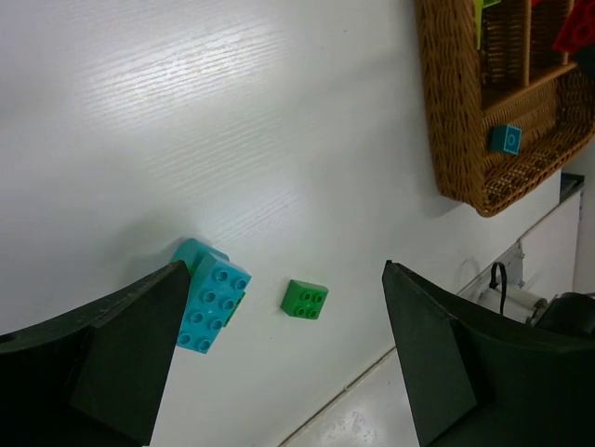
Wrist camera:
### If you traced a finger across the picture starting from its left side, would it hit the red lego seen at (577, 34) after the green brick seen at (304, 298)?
yes

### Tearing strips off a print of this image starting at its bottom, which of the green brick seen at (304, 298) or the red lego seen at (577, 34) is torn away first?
the green brick

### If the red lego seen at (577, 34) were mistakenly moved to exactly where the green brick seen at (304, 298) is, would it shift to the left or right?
left

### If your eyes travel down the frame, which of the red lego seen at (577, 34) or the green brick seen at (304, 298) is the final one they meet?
the green brick

